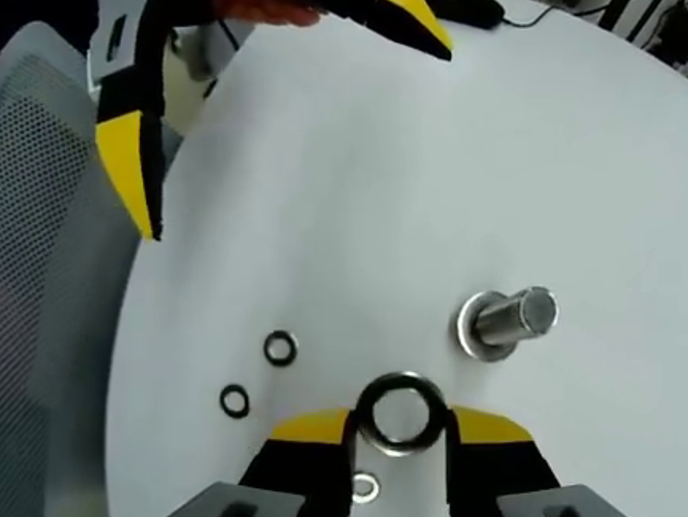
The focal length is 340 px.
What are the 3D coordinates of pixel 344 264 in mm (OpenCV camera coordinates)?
(0, 3, 184)

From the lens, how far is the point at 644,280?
6.43 inches

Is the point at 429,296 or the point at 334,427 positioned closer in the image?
the point at 334,427

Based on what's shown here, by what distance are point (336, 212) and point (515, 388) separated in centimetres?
14.2

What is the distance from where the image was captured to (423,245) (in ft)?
0.60

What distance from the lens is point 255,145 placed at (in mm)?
213

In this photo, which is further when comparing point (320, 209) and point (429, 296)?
point (320, 209)

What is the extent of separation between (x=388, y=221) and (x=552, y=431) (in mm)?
155

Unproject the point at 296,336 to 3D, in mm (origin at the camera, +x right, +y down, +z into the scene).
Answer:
(-26, 41, 174)

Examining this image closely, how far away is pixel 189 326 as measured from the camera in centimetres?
18.0

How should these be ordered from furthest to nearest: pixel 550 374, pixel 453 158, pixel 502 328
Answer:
pixel 453 158
pixel 550 374
pixel 502 328

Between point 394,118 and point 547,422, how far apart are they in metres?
0.21

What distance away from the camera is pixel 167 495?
14.9 centimetres

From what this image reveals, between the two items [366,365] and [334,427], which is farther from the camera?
[366,365]

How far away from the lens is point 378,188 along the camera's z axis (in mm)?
196

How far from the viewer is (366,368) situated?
0.17 m

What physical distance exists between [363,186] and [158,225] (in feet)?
0.40

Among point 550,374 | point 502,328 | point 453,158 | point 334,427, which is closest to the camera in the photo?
point 334,427

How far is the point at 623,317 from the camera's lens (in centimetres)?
15.8

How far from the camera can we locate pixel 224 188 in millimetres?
205

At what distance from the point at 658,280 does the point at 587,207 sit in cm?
8.1

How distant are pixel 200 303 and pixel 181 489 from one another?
0.12 m

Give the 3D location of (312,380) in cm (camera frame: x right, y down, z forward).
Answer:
(-1.7, 6.3, 16.6)
